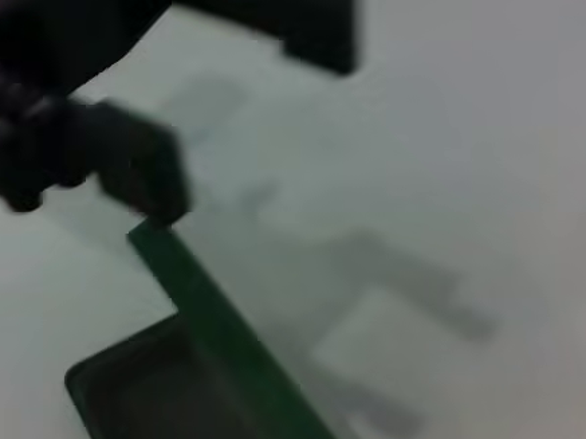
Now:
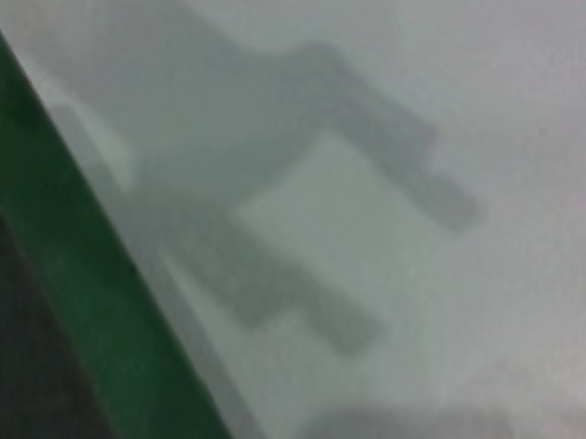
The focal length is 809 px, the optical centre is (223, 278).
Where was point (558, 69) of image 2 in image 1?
out of view
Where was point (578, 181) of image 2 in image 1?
out of view
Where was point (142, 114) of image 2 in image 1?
[282, 280]
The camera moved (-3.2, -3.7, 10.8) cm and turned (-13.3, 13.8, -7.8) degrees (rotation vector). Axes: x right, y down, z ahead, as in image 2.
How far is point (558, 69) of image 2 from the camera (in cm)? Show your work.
Match in image 1: out of view, so can't triangulate
Depth by eye ~ 29.4 cm
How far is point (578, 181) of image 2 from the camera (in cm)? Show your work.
Match in image 1: out of view, so can't triangulate
Depth by eye ~ 27.4 cm
